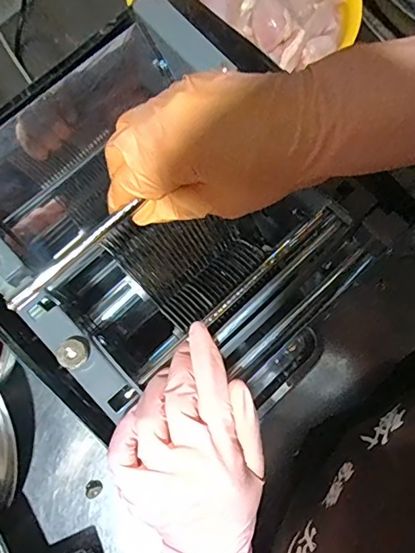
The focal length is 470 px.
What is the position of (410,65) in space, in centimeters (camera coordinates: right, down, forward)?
(9.9, -10.2, 23.3)

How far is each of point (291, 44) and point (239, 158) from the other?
1.505 feet

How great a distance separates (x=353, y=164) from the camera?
0.248 metres

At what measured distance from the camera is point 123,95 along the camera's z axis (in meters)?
0.528

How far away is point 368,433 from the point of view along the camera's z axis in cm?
28.6

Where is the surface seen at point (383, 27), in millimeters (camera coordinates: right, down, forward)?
(274, -382, 745)

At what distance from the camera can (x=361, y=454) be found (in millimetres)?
269

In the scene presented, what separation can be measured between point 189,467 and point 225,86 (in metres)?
0.212

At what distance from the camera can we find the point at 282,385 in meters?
0.601

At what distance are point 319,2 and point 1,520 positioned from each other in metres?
0.763

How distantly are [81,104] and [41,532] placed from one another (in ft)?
1.653

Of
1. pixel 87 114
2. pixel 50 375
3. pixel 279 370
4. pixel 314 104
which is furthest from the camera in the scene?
pixel 279 370

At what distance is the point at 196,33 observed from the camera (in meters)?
0.383

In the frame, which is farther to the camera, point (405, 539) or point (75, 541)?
point (75, 541)

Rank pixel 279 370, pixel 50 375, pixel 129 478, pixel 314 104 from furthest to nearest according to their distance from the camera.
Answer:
1. pixel 279 370
2. pixel 50 375
3. pixel 129 478
4. pixel 314 104

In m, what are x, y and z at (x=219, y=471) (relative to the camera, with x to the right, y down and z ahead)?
(0.008, 0.117, 0.276)

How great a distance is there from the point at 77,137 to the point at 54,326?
27.0 cm

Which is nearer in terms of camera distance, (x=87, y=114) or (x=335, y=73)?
(x=335, y=73)

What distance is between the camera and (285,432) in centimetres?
57.7

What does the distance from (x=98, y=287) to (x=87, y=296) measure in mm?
13

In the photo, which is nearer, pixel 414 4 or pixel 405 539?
pixel 405 539

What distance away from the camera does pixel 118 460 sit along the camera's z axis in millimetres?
276

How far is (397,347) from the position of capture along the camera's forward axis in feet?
2.026
